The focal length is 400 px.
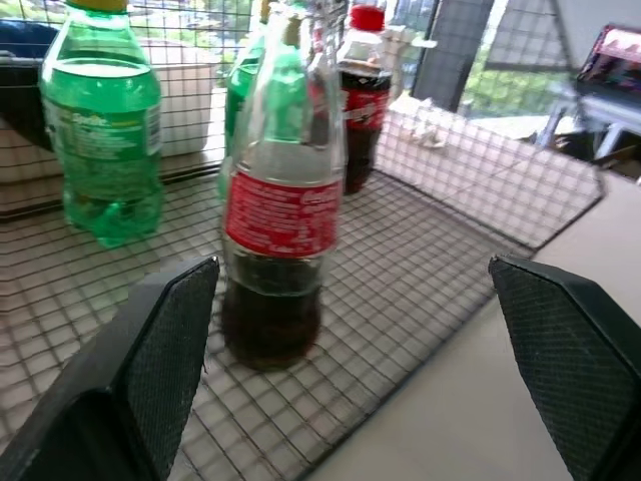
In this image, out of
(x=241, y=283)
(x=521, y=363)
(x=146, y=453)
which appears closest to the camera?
(x=146, y=453)

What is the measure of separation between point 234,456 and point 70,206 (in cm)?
19.7

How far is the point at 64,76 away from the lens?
207 mm

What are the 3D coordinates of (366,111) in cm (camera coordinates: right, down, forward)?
(3.9, -10.6, 32.4)

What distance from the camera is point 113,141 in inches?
8.75

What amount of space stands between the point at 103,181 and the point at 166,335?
20.5 centimetres

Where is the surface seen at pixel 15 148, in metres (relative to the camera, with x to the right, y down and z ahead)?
(-0.207, -0.064, 0.270)

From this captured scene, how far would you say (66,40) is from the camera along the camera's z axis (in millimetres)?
207

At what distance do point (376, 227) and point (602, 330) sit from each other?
11.01 inches

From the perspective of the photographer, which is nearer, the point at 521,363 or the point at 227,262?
the point at 521,363

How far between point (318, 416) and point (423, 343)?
8.3 cm

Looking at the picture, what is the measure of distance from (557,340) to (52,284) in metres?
0.256

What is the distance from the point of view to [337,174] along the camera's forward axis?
0.159 m

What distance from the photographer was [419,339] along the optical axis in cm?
24.3

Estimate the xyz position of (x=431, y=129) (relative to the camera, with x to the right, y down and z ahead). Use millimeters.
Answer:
(150, -148, 523)

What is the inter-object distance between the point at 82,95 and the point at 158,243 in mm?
105

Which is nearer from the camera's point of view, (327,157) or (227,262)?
(327,157)

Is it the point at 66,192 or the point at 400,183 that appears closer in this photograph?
the point at 66,192

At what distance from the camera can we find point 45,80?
8.37 inches

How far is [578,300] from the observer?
71 millimetres

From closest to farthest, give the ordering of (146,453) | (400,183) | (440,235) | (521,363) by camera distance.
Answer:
(146,453), (521,363), (440,235), (400,183)

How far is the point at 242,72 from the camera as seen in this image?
26.3 centimetres

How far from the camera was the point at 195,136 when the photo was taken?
372 millimetres
